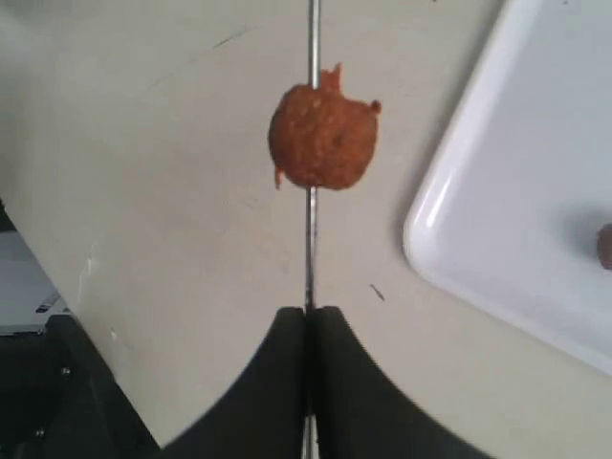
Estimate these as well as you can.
From this vantage point, how far off is the surface at 117,294? Tell me briefly.
Roughly 50.2cm.

From this vantage point, how far off is the surface at 69,72? Tell me briefly.
Roughly 71.0cm.

From this vantage point, how far off is the surface at 41,26? Tell me briefly.
Roughly 83.4cm.

From this vantage point, how far off is the surface at 262,144? Tell me briefly.
Roughly 41.2cm.

From this vantage point, how far off is the surface at 606,91? Tell me briefly.
Roughly 25.2cm.

From this vantage point, how far off is the surface at 522,149? Tell me briefly.
Roughly 27.2cm.

